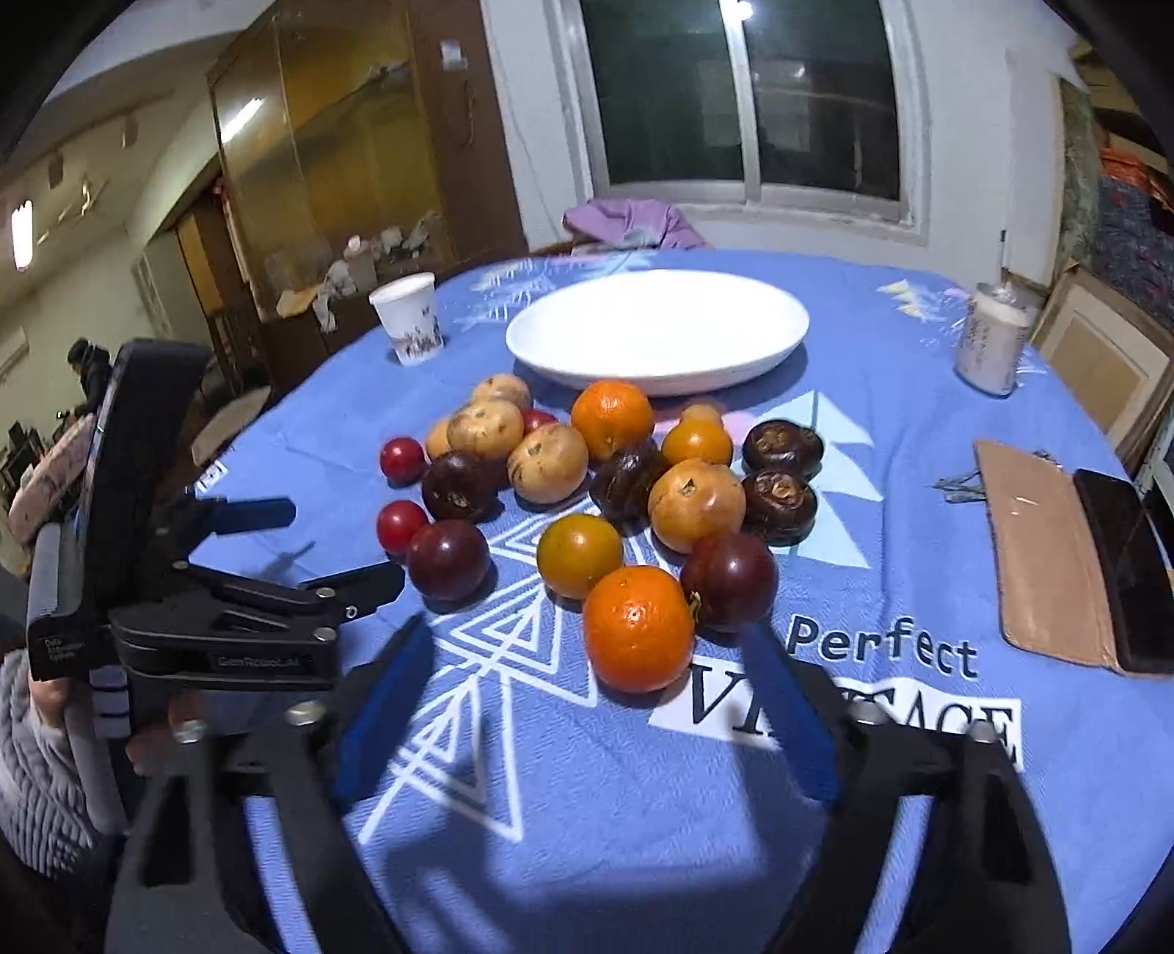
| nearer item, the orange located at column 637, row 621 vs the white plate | The orange |
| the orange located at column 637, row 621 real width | 38 mm |
